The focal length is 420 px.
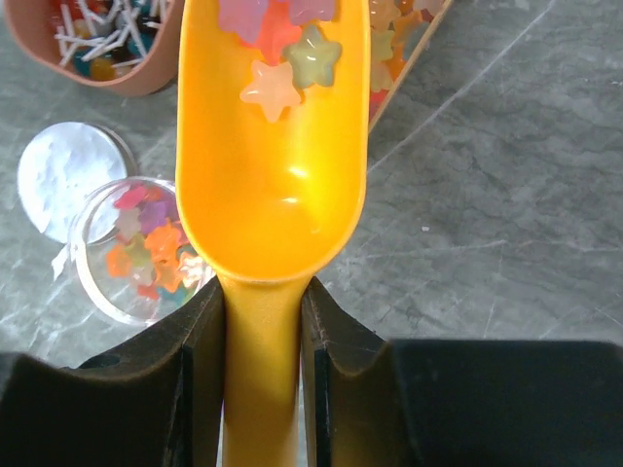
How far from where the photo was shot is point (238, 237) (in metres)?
0.131

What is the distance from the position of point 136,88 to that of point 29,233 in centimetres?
14.0

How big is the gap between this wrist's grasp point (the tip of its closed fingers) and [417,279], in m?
0.142

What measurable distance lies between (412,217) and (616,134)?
0.120m

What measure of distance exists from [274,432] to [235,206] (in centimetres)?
7.0

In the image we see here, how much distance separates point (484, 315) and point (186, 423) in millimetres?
225

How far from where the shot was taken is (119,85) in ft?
0.755

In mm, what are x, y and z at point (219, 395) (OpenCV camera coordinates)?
(-26, 46, 119)

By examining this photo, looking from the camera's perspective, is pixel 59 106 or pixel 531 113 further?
pixel 59 106

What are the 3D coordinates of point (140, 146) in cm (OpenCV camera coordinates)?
(-11.5, -5.8, 27.5)

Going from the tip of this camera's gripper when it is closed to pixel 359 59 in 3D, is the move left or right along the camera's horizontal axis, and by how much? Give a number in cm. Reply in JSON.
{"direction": "right", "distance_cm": 3.0}

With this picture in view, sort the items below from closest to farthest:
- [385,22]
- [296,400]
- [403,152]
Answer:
1. [296,400]
2. [385,22]
3. [403,152]

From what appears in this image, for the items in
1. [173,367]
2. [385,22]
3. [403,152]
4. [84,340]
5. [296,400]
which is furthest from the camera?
[84,340]

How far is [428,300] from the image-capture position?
26.6 cm

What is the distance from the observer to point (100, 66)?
25.5cm

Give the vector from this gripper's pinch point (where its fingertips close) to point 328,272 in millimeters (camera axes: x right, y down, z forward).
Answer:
(26, 7, 122)

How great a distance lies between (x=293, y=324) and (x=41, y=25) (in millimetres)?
257

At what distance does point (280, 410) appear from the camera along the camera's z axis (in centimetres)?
12.4

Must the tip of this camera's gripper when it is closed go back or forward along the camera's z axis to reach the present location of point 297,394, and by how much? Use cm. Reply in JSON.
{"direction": "back", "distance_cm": 2.1}

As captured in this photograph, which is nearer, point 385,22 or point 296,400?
point 296,400

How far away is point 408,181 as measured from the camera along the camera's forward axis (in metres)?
0.260

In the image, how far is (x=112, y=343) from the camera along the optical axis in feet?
0.958

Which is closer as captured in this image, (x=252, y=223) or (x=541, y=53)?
(x=252, y=223)

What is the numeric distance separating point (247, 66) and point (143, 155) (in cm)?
16.4

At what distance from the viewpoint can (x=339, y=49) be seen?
133mm

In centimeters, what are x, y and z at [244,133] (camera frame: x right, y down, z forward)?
(-2.3, -3.4, 14.2)

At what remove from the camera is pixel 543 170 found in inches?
9.90
